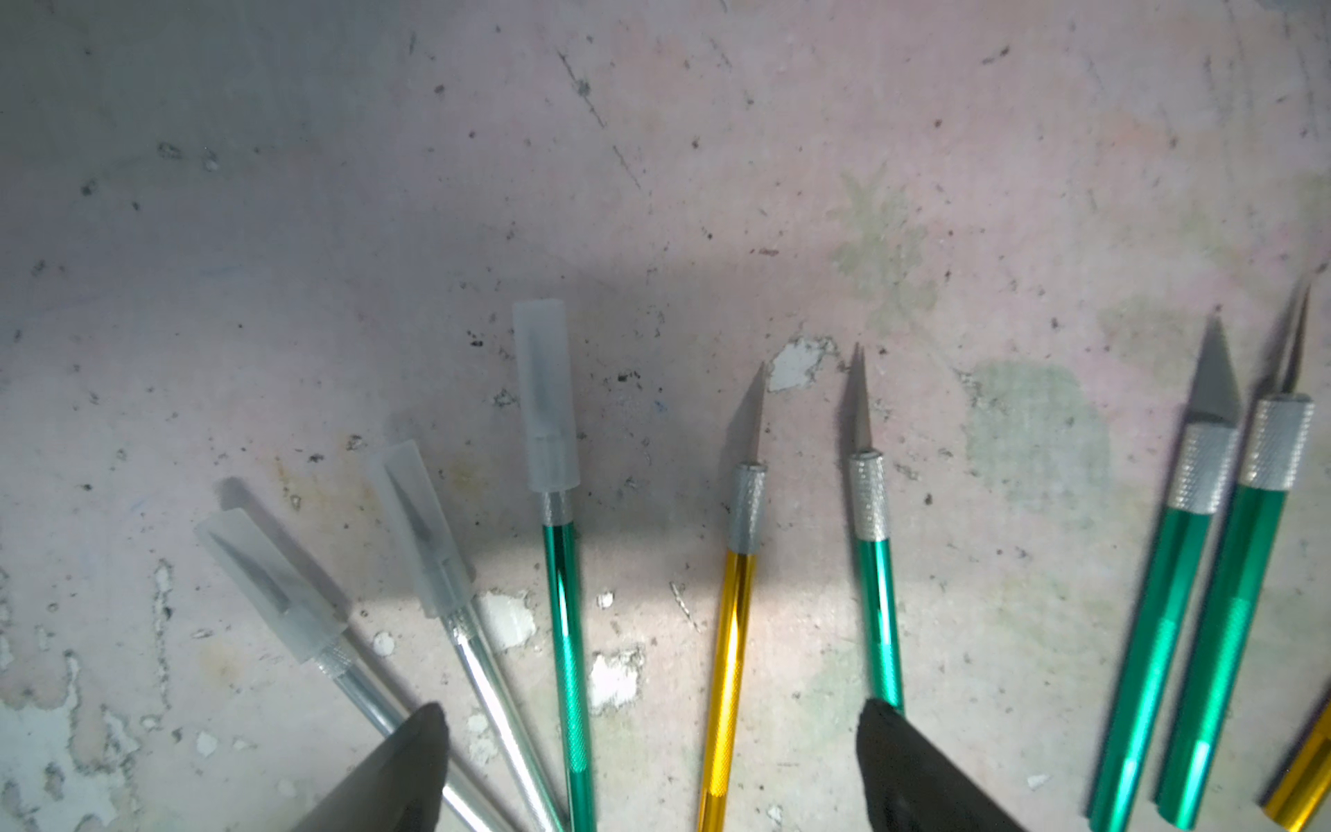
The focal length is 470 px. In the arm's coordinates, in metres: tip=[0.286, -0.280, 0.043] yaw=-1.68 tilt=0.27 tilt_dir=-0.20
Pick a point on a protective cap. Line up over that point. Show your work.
Protective cap: at (399, 478)
Spot straight below the gripper: (649, 622)
Offset right in the picture ≈ -0.059 m
Offset up in the picture ≈ 0.039 m
Picture right, in the arm's axes = (cos(yaw), sin(yaw)) = (cos(-1.68), sin(-1.68)) = (-0.109, -0.994)
Picture up, in the arm's axes = (-sin(yaw), cos(yaw)) = (0.994, -0.109)
Move = offset right × picture right + offset up × picture up = -0.059 × (-0.109, -0.994) + 0.039 × (0.994, -0.109) = (0.045, 0.054) m
New position = tip + move = (0.286, -0.280) + (0.045, 0.054) = (0.331, -0.226) m
Distance to move = √(0.045² + 0.054²) = 0.070 m
Lined up before the move (within 0.02 m)? 0.070 ≥ 0.02, so no
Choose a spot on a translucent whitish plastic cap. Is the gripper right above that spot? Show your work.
Translucent whitish plastic cap: at (288, 602)
Spot straight below the gripper: (649, 622)
Offset right in the picture ≈ -0.088 m
Offset up in the picture ≈ 0.011 m
Picture right, in the arm's axes = (cos(yaw), sin(yaw)) = (cos(-1.68), sin(-1.68)) = (-0.109, -0.994)
Picture up, in the arm's axes = (-sin(yaw), cos(yaw)) = (0.994, -0.109)
Move = offset right × picture right + offset up × picture up = -0.088 × (-0.109, -0.994) + 0.011 × (0.994, -0.109) = (0.021, 0.086) m
New position = tip + move = (0.286, -0.280) + (0.021, 0.086) = (0.307, -0.194) m
Distance to move = √(0.021² + 0.086²) = 0.089 m
Lined up (within 0.02 m)? 0.089 ≥ 0.02, so no
